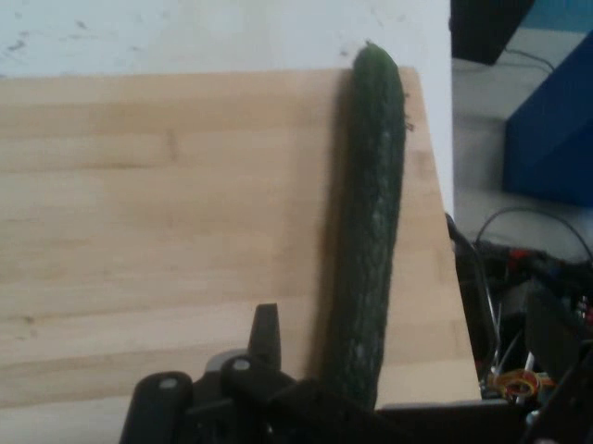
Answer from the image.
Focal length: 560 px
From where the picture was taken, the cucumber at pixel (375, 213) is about 338 mm away.
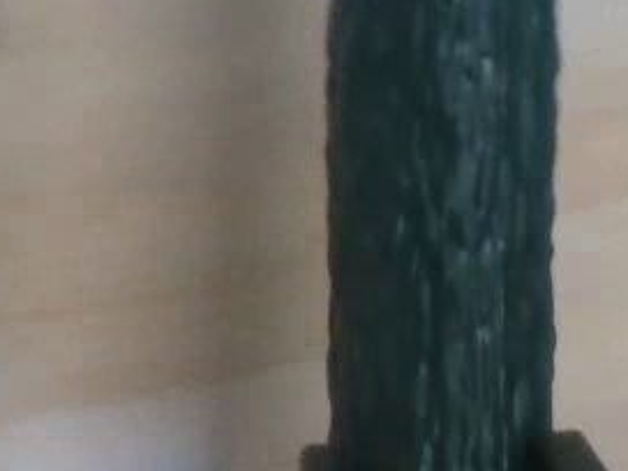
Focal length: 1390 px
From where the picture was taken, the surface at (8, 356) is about 330 mm away.
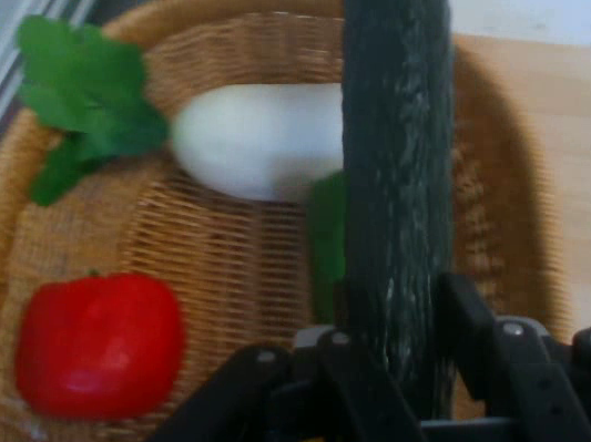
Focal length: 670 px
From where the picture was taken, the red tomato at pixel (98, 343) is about 278 mm away.
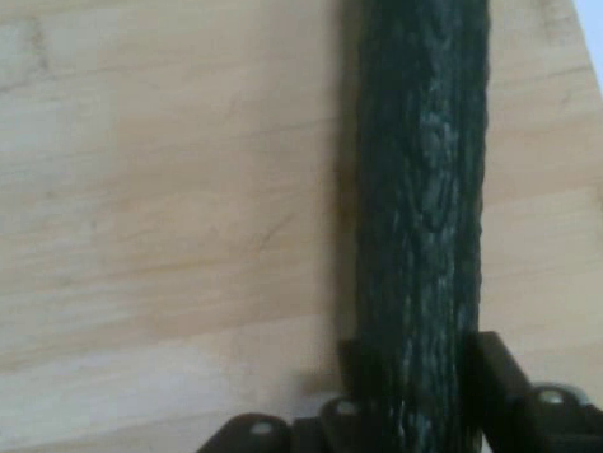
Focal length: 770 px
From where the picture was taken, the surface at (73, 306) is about 240 mm away.
